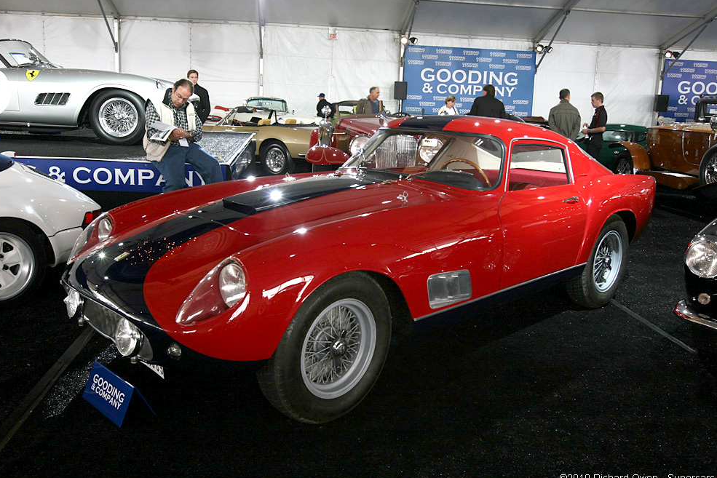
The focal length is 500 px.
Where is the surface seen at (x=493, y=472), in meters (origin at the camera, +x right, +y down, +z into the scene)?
(0.51, 0.88, 1.88)

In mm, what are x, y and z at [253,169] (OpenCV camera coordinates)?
(-2012, -1342, 9535)

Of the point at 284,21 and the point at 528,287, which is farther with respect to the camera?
the point at 284,21

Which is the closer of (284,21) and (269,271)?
(269,271)

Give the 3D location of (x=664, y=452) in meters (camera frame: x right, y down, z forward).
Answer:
(1.24, 0.86, 2.01)

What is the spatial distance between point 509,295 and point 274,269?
1.45 meters

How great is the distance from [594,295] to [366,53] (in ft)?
47.9

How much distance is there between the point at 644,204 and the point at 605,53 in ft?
54.0

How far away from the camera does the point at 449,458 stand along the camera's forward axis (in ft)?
6.38

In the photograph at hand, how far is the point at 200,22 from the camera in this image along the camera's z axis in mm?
15632

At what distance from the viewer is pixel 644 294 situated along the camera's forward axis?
3821 millimetres

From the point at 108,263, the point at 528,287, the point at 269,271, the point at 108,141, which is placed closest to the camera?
the point at 269,271

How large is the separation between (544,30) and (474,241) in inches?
645

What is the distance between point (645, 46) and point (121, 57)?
17.7 meters

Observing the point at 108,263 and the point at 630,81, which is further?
the point at 630,81

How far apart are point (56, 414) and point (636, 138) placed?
46.1 feet

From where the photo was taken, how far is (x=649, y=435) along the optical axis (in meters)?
2.11

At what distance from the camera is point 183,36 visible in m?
15.7

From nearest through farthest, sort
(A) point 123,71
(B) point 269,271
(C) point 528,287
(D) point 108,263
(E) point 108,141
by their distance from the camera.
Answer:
1. (B) point 269,271
2. (D) point 108,263
3. (C) point 528,287
4. (E) point 108,141
5. (A) point 123,71

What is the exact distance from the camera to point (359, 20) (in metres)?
15.6

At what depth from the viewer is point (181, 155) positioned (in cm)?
452

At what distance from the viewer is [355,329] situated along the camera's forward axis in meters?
2.20

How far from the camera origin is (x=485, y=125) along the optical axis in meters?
3.02
